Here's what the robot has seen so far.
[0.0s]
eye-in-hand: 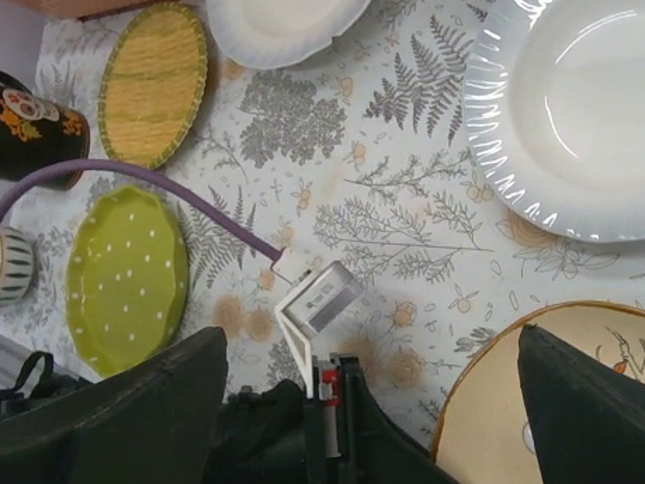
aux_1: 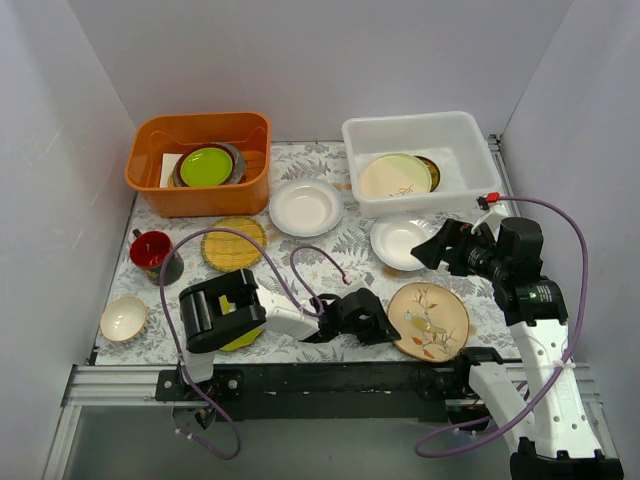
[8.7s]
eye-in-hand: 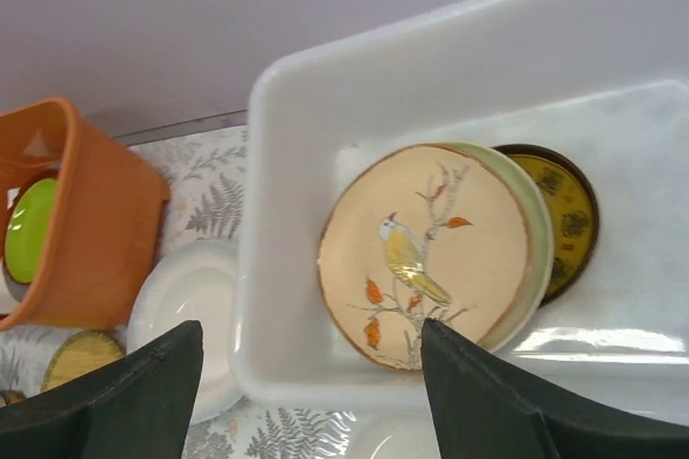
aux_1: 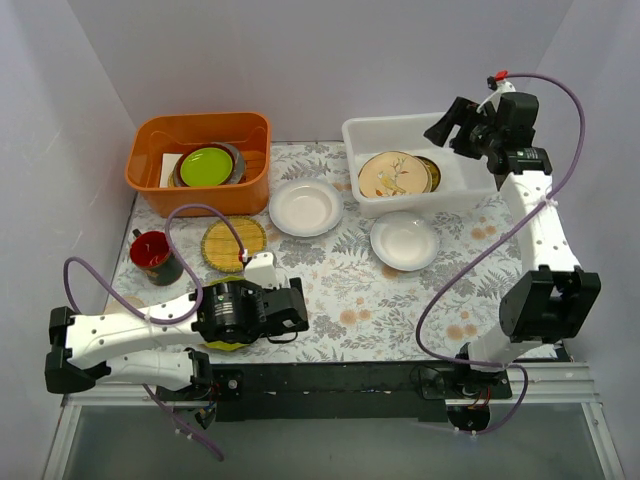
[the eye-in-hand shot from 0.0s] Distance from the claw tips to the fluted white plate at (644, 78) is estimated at 257 millimetres.
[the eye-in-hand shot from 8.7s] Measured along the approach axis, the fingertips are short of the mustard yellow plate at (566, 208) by 200 millimetres.
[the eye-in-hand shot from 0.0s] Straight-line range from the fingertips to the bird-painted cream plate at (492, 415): 209 millimetres.
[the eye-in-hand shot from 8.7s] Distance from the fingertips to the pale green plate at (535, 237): 271 millimetres.
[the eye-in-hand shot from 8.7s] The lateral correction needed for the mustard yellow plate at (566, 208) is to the right.
